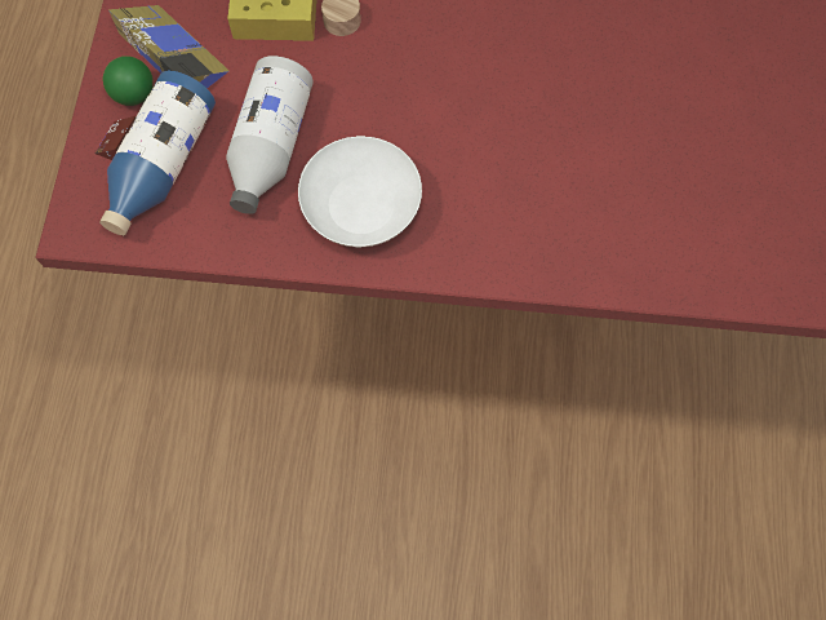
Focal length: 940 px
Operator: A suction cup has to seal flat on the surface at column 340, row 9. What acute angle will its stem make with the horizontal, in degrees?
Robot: 90 deg
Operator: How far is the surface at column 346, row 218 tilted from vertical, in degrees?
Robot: 90 deg
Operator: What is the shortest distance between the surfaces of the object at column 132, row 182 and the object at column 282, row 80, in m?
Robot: 0.036 m
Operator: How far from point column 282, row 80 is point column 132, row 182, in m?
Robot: 0.201 m
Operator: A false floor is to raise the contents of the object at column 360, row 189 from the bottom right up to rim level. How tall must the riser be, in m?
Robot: 0.034 m
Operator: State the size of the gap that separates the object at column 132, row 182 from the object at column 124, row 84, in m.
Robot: 0.011 m
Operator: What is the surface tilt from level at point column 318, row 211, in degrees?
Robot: 41 deg
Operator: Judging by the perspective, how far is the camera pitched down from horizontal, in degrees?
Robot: 69 deg
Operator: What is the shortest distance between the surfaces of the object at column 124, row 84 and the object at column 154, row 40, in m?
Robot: 0.013 m
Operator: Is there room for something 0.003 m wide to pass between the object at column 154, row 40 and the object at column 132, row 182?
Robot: yes
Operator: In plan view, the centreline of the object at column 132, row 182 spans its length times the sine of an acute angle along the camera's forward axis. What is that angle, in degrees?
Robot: 69 deg
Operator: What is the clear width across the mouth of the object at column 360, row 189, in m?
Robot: 0.134 m
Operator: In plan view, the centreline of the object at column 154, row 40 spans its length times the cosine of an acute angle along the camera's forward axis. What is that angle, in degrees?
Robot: 45 deg
